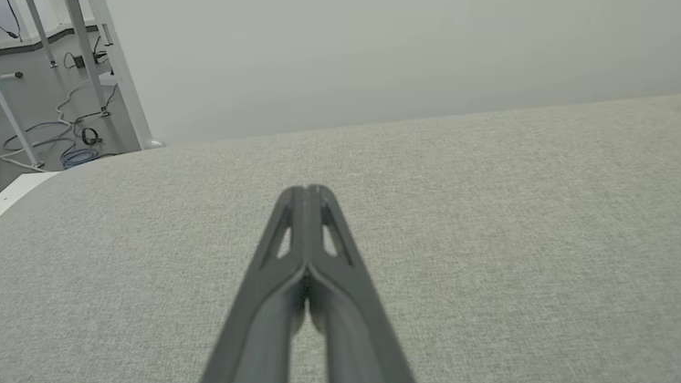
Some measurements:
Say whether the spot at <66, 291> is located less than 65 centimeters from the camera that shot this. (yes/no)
Yes.
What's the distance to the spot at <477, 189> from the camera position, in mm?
The camera sees the spot at <477, 189> at a depth of 358 millimeters.
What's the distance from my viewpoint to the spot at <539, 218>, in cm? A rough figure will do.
The camera is separated from the spot at <539, 218> by 32 centimeters.
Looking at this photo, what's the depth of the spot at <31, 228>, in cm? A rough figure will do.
The spot at <31, 228> has a depth from the camera of 39 centimeters.
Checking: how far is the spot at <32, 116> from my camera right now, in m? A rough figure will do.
Seen from the camera, the spot at <32, 116> lies at a depth of 1.70 meters.
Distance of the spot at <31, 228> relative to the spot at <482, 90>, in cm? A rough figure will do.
The real-world distance between the spot at <482, 90> and the spot at <31, 228> is approximately 63 centimeters.
